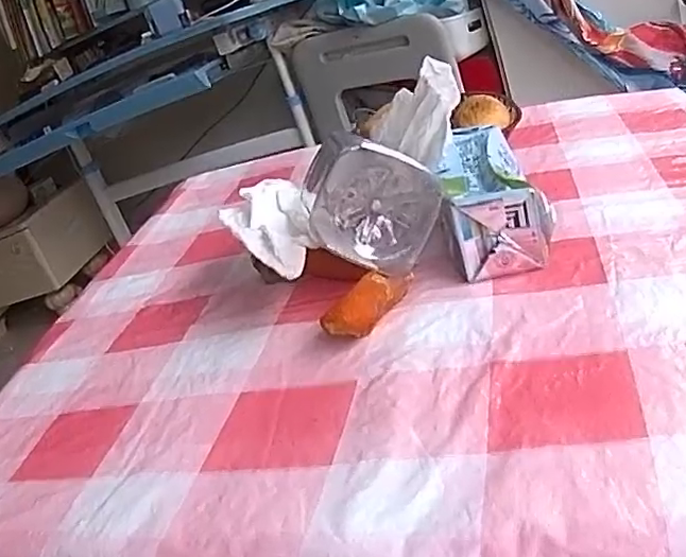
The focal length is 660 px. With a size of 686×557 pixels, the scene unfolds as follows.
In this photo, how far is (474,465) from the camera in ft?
0.671

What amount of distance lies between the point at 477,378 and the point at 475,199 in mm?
92

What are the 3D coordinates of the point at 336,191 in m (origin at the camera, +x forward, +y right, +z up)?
(0.307, -0.003, 0.041)

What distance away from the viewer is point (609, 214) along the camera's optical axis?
34.7cm

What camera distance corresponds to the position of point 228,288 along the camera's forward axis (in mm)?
399

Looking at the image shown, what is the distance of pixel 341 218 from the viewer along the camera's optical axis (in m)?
0.312

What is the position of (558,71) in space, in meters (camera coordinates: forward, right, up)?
(1.233, 0.428, 0.438)

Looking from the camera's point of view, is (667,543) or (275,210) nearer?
(667,543)

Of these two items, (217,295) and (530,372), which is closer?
(530,372)

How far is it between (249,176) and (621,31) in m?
0.911

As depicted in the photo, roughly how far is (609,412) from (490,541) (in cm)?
6.8

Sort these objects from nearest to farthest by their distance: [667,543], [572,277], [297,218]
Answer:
[667,543] → [572,277] → [297,218]

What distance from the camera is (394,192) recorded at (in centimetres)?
30.7

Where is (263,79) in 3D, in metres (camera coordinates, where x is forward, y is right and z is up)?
(1.574, -0.183, 0.505)

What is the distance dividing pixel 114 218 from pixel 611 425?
1.614 m

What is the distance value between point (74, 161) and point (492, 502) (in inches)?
67.66

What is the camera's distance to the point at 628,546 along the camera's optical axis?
157mm

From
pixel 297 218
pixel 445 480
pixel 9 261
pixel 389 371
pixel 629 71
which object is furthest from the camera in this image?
pixel 9 261

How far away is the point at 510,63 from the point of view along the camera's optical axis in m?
1.255

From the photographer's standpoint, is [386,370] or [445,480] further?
[386,370]

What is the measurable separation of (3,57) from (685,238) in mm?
1912

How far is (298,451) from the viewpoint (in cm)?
23.7

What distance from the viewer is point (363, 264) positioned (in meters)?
0.315
